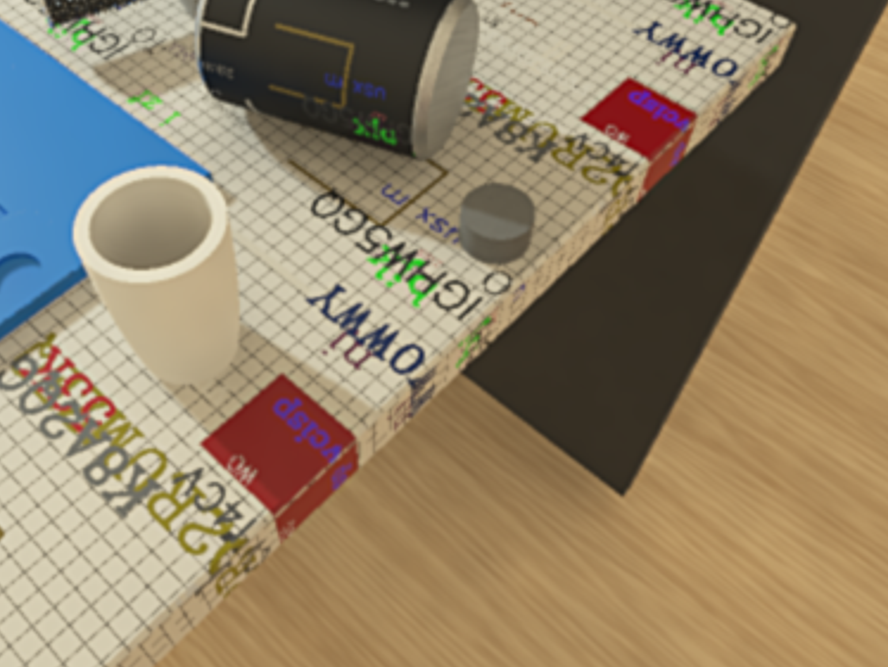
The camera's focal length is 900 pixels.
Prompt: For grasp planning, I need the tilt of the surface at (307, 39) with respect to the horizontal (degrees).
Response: approx. 47 degrees

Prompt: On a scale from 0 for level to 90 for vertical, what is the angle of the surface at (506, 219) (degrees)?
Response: approx. 0 degrees

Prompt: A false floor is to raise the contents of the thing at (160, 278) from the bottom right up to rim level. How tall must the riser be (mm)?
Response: approx. 71 mm

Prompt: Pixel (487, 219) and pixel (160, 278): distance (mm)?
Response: approx. 147 mm

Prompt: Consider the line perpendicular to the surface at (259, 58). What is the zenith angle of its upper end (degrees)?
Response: approx. 67 degrees

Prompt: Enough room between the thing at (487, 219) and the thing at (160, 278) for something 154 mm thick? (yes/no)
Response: no

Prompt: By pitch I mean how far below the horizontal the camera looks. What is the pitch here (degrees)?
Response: approx. 56 degrees

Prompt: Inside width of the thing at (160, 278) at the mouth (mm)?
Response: approx. 41 mm

